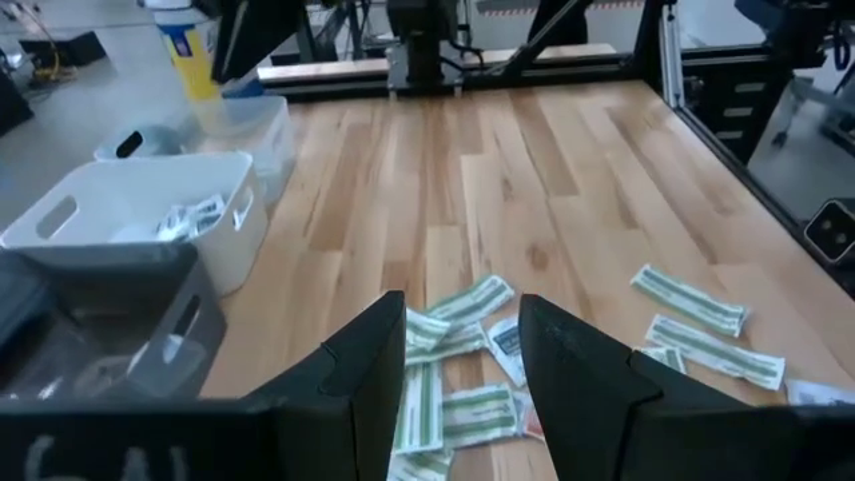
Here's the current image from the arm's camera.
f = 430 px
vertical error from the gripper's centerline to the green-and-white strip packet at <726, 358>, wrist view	Down: 138 millimetres.
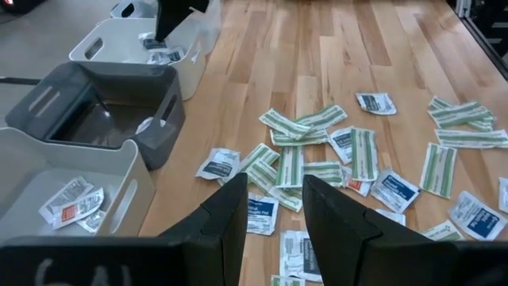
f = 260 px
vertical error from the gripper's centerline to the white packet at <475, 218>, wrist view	Down: 124 millimetres.
